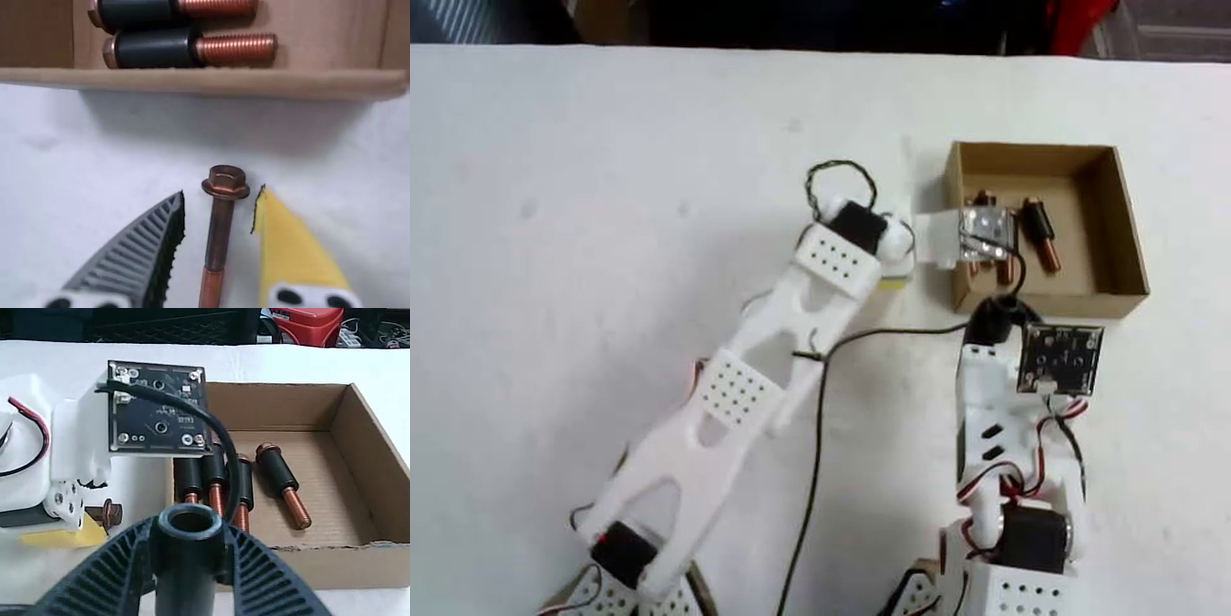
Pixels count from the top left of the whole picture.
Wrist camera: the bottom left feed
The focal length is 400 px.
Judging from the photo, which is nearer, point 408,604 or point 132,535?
point 132,535

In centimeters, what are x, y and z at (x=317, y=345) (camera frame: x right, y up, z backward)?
(37.5, 39.0, -136.4)

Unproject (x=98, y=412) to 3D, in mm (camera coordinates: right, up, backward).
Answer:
(-43, 20, -162)

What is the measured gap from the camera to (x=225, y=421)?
0.336m

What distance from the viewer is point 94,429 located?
16.6 cm

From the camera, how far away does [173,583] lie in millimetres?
120

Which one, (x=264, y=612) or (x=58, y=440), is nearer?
(x=264, y=612)

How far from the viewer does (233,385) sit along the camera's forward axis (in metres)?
0.313

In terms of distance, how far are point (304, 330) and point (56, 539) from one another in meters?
1.248

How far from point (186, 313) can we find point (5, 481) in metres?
0.564

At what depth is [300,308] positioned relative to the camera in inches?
51.64

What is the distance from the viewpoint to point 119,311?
63.1 centimetres

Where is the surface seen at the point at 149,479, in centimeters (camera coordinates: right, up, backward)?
(-4.2, -1.3, -30.2)

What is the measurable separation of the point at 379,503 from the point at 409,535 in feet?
0.117

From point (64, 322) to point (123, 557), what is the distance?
43.4 cm

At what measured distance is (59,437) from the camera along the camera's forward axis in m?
0.178

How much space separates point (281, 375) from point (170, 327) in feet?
1.081

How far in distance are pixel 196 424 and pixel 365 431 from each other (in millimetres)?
186

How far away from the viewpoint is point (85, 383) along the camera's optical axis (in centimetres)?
38.9

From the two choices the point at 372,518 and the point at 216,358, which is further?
the point at 216,358

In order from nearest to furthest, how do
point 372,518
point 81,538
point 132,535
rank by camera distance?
point 132,535 < point 81,538 < point 372,518

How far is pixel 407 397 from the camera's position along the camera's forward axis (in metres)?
0.406

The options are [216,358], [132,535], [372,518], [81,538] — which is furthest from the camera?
[216,358]
